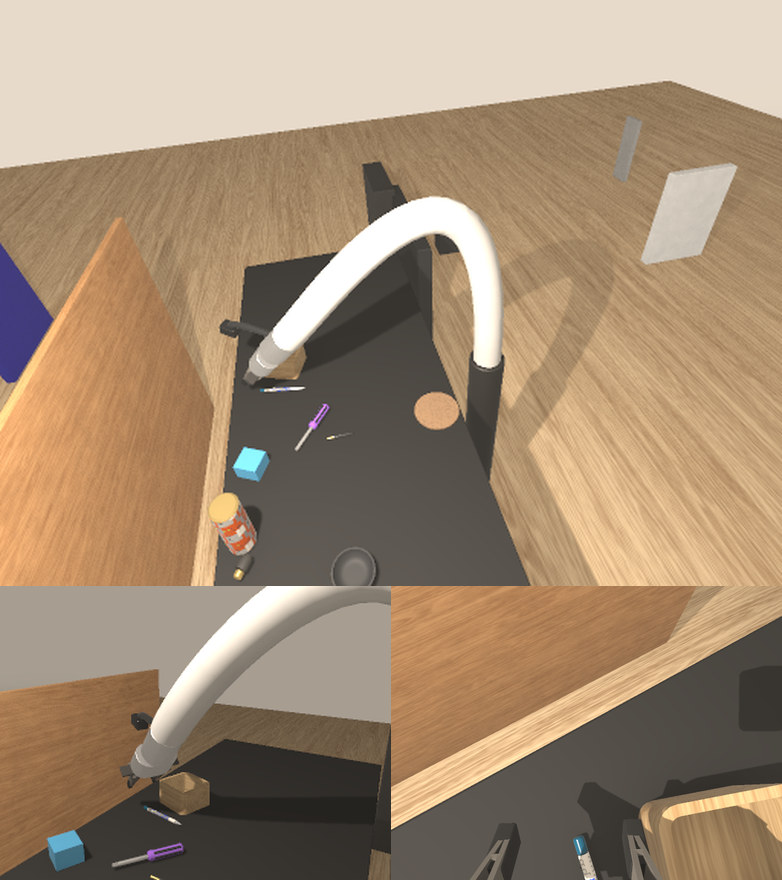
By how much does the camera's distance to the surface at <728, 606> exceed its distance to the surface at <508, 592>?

Depth-wise, the surface at <728, 606> exceeds the surface at <508, 592> by 62.1 cm.

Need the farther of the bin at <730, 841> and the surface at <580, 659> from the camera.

As for the bin at <730, 841> and the surface at <580, 659>, the farther away is the surface at <580, 659>.

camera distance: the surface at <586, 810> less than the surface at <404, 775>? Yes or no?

yes

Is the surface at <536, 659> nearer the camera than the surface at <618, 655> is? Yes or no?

yes

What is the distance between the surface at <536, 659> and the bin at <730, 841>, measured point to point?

A straight line from the surface at <536, 659> to the bin at <730, 841> would be 59.6 cm long.

